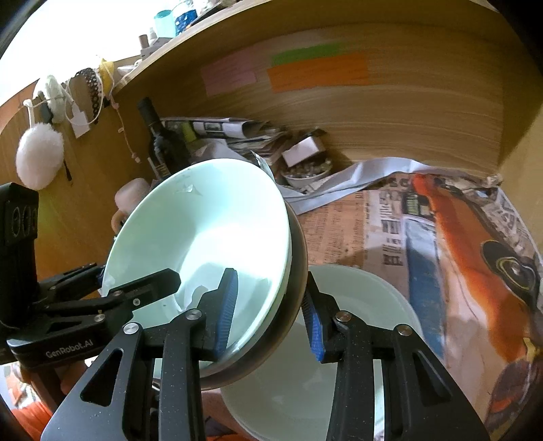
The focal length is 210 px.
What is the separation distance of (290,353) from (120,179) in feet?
1.45

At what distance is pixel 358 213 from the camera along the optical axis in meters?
0.33

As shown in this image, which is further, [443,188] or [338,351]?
[443,188]

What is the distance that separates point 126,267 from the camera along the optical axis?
143 millimetres

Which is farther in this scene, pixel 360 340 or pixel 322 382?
pixel 322 382

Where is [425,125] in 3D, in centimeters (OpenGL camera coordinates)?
(31.0, 19.4, -28.3)

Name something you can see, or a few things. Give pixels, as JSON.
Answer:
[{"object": "orange-and-blue printed paper", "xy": [458, 254]}]

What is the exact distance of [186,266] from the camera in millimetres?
165

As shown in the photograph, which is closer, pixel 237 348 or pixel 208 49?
pixel 237 348

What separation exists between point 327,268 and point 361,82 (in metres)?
0.34

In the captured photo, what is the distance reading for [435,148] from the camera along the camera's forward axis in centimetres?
29.9

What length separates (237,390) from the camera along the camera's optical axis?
0.15m

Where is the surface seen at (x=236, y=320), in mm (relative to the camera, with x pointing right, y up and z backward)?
(-18, -60, -124)

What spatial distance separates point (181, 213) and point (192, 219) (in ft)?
0.04

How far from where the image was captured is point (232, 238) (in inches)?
6.23

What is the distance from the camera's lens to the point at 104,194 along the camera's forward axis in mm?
341

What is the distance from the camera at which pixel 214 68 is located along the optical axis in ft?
1.26

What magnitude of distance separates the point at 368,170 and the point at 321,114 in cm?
14.9
